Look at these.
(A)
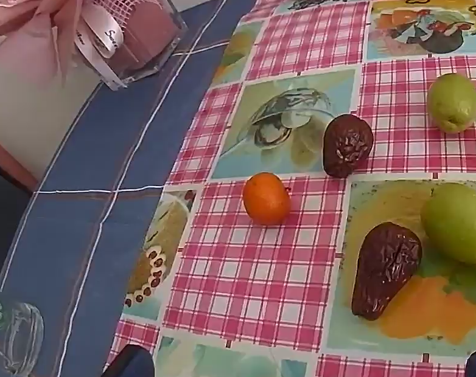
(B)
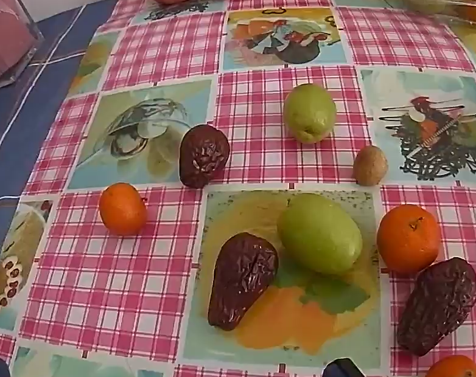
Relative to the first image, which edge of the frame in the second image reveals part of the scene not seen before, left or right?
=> right
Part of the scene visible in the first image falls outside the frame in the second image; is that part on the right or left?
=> left
